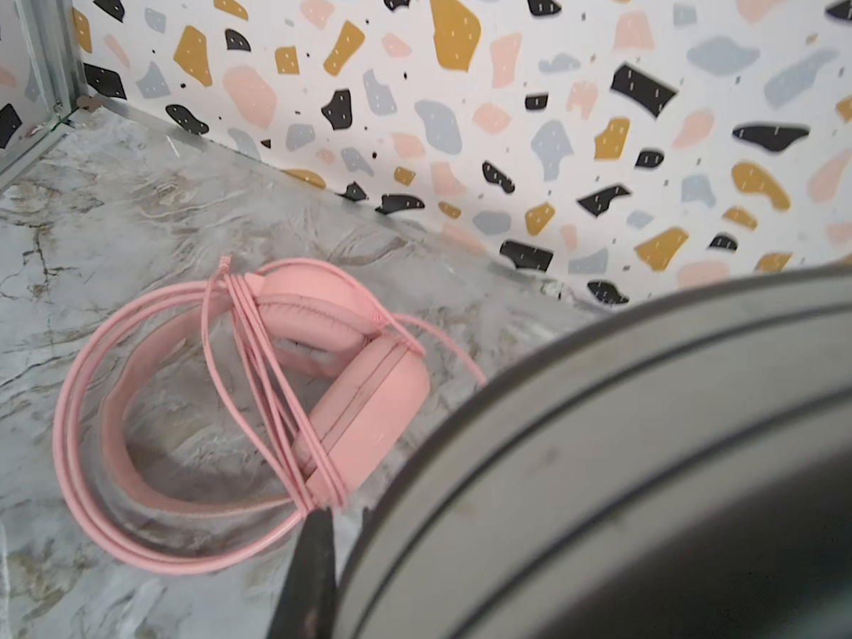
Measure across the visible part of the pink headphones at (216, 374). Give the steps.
Physical span: about 17.8 cm
Edge pixels: (146, 294), (332, 507)
Span in pixels = sqrt((332 - 146)^2 + (507 - 294)^2) = 283 px
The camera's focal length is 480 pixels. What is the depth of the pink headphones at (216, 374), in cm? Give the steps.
Distance from the camera = focal length * physical span / span in pixels = 480 * 17.8 / 283 = 30.2 cm
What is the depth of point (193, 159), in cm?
49.2
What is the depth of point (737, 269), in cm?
47.8
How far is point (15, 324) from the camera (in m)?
0.351
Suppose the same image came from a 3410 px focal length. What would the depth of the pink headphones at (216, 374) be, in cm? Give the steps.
Distance from the camera = focal length * physical span / span in pixels = 3410 * 17.8 / 283 = 214.5 cm
